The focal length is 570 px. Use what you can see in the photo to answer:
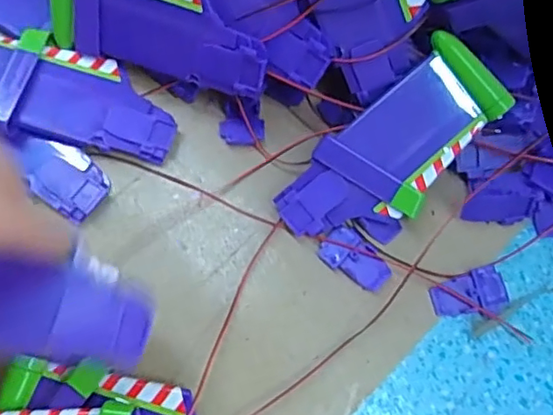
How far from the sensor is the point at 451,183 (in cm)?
22.6

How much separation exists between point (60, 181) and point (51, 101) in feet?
0.110

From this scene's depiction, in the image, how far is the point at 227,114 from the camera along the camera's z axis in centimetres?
23.3

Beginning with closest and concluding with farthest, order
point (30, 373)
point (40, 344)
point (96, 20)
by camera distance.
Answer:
point (40, 344)
point (30, 373)
point (96, 20)

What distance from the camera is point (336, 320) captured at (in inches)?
8.32

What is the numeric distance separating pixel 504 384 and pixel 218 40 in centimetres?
16.1

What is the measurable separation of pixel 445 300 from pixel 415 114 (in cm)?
7.0

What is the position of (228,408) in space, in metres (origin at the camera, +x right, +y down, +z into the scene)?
(-0.017, 0.071, 0.202)

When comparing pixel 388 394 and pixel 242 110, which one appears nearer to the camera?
pixel 388 394

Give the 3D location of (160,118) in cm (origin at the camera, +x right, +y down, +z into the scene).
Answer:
(-4.6, -3.5, 22.9)

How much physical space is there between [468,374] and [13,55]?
212mm

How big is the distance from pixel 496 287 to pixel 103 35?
17.8 centimetres

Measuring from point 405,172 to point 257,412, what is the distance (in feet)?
0.335

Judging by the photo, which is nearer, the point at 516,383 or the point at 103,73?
the point at 516,383

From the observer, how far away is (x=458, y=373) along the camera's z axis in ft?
0.681

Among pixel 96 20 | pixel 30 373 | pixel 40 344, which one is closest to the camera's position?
pixel 40 344

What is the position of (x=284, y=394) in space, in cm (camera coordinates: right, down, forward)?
(0.3, 6.6, 20.4)

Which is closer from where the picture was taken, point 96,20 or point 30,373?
point 30,373

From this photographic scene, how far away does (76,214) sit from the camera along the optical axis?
21.8 centimetres

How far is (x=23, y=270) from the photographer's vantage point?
17.0 centimetres

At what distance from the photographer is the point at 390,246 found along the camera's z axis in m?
0.222

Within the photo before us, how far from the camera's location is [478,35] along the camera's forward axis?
0.212 metres

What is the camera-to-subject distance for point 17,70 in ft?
0.741
